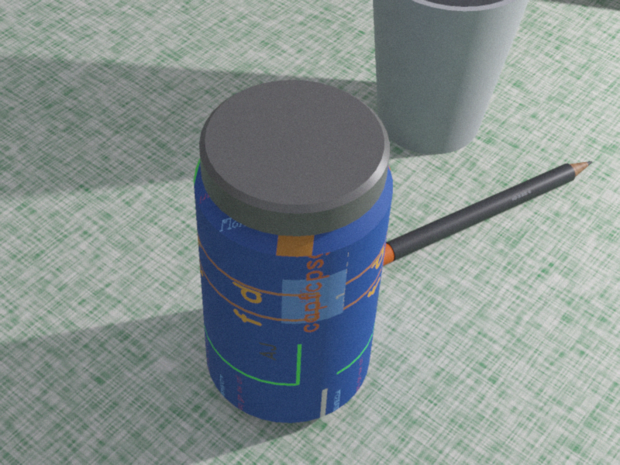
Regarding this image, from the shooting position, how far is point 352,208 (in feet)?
1.098

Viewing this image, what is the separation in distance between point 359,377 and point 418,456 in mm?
39

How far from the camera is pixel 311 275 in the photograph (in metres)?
0.348

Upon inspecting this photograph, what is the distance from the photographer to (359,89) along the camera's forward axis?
56.4cm

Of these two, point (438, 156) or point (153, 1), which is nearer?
point (438, 156)

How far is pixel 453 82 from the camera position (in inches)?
19.21

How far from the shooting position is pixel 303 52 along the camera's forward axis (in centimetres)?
58.3

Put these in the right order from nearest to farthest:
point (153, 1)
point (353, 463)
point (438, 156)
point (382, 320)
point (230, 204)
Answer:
point (230, 204)
point (353, 463)
point (382, 320)
point (438, 156)
point (153, 1)

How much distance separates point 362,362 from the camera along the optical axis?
41.5cm

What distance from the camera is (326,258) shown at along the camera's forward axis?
34.3 cm

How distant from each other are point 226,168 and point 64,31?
0.291m

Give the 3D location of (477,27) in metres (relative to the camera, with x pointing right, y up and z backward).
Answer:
(0.075, 0.091, -0.460)

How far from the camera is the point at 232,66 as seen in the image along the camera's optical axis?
57.3 centimetres

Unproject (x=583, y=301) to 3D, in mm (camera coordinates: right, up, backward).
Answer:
(125, -31, -472)

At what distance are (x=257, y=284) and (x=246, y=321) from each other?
2.4 centimetres

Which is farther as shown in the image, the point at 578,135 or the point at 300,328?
the point at 578,135

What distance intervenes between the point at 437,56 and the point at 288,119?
14.5cm

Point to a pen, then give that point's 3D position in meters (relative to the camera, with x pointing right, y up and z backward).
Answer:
(481,211), at (0.082, 0.010, -0.495)
